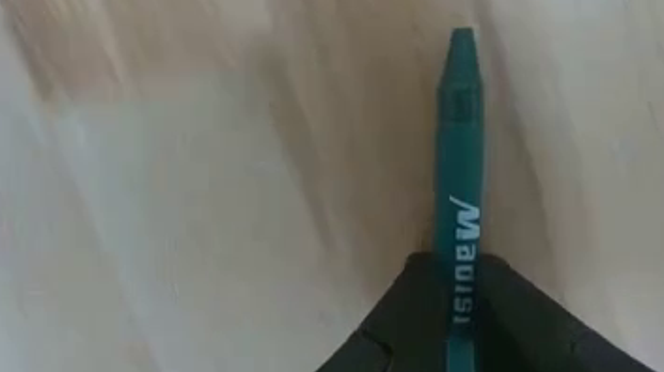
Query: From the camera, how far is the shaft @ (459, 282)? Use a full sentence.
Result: In camera coordinates, the shaft @ (459, 282) has a depth of 95 millimeters.
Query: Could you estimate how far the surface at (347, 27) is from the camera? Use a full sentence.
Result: The distance between the camera and the surface at (347, 27) comes out to 104 millimeters.
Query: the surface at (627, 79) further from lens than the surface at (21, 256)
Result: No
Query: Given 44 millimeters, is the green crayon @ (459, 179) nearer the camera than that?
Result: No
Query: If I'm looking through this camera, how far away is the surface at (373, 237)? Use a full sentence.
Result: The camera sees the surface at (373, 237) at a depth of 112 millimeters.
